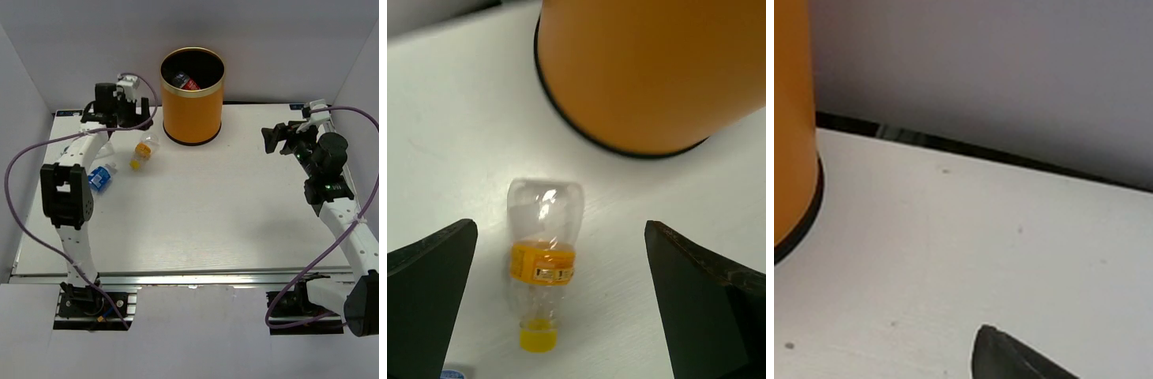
Where along the depth axis is point [886, 100], counting from the camera? Tell me briefly.
=> The distance between the lens and point [886, 100] is 640 mm.
Where along the depth axis is point [970, 242], counting from the camera? Tell me briefly.
=> The distance between the lens and point [970, 242] is 565 mm.
Where along the depth axis is point [982, 313], counting from the camera? Tell me briefly.
=> The distance between the lens and point [982, 313] is 519 mm.
Where along the depth axis is point [874, 199], counting from the camera? Tell me briefly.
=> The distance between the lens and point [874, 199] is 586 mm.
Where along the depth axis is point [1042, 301], counting from the camera? Tell me briefly.
=> The distance between the lens and point [1042, 301] is 534 mm.
Where along the depth axis is point [1106, 76], counting from the camera? Tell me briefly.
=> The distance between the lens and point [1106, 76] is 580 mm.
Looking at this photo, what's the depth of point [1097, 283]? Tell me briefly.
=> The depth at point [1097, 283] is 551 mm.
Say how far point [1097, 283] is from point [970, 242]. Answer in a sentence.
=> A string stretched from point [1097, 283] to point [970, 242] would measure 94 mm.
